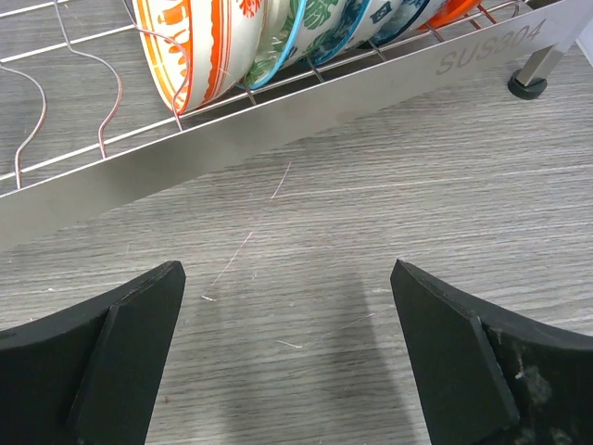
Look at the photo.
Question: Estimate how far the orange-and-white patterned bowl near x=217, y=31 sits to the left or right of the gripper tips. Reply in plain English.
Answer: The horizontal offset in the image from the tool tip to the orange-and-white patterned bowl is 1.0 inches to the left.

Question: how far in front of the tool tip is the orange-and-white patterned bowl, along the approach
Reply in plain English.
Answer: Ignoring sideways offset, the orange-and-white patterned bowl is ahead of the fingertips along the approach axis by 2.5 inches.

